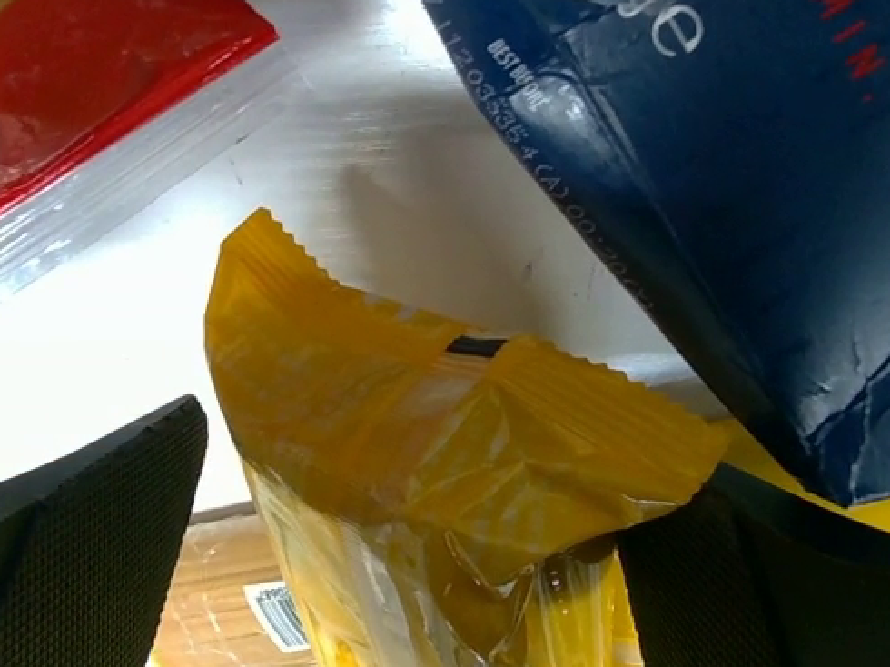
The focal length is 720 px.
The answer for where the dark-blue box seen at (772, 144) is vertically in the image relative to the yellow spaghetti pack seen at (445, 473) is up.
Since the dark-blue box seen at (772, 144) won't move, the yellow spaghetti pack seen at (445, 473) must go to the right in the image to meet it.
